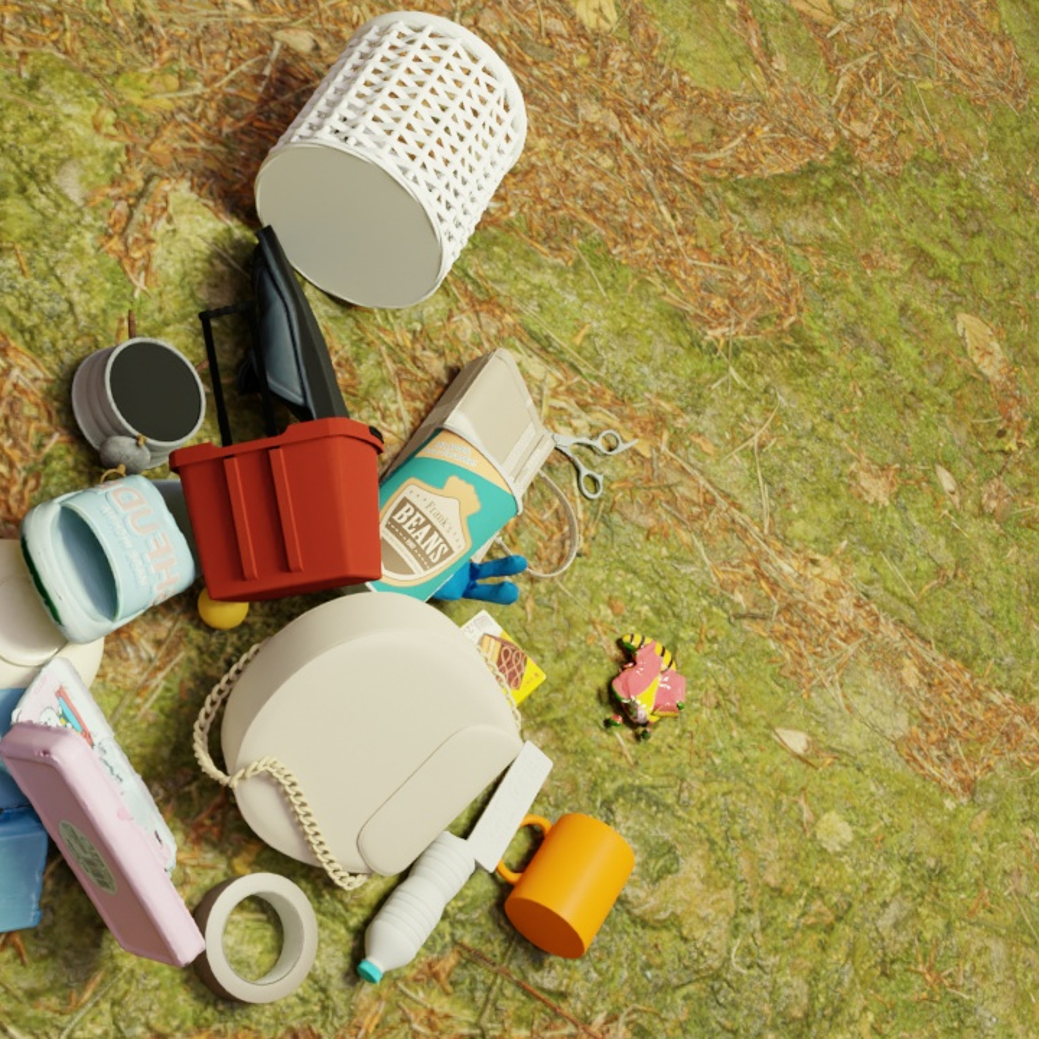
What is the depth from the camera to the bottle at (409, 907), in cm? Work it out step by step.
Edges: (463, 839), (363, 979)
Actual span across the view ≈ 14.0 cm
Span in pixels = √((463 − 363)² + (979 − 839)²) = 172 px
Focal length ≈ 1320 px
Depth = focal length × actual span ÷ span in pixels = 1320 × 14.0 ÷ 172 = 107.4 cm
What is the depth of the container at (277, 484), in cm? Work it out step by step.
Edges: (168, 458), (379, 458)
Actual span across the view ≈ 15.5 cm
Span in pixels = 379 − 168 = 211 px
Depth = focal length × actual span ÷ span in pixels = 1320 × 15.5 ÷ 211 = 97.0 cm
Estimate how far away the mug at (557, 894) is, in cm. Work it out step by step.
Edges: (596, 818), (527, 940)
Actual span across the view ≈ 12.1 cm
Span in pixels = √((596 − 527)² + (940 − 818)²) = 140 px
Depth = focal length × actual span ÷ span in pixels = 1320 × 12.1 ÷ 140 = 114.1 cm
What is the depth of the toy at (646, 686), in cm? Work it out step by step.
Edges: (644, 636), (644, 738)
Actual span across the view ≈ 9.9 cm
Span in pixels = 738 − 636 = 102 px
Depth = focal length × actual span ÷ span in pixels = 1320 × 9.9 ÷ 102 = 128.1 cm
